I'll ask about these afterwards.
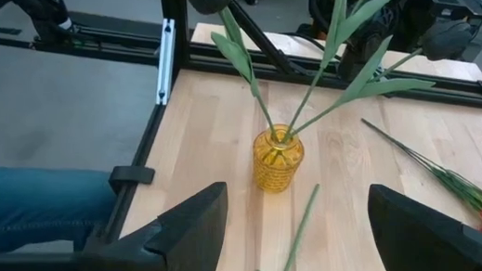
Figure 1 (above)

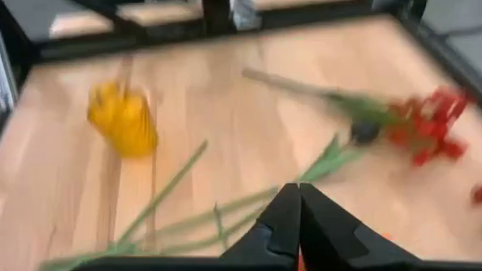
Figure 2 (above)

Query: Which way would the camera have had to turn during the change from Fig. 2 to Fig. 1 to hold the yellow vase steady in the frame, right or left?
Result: Right.
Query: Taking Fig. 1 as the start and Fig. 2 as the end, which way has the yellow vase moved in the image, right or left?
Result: Left.
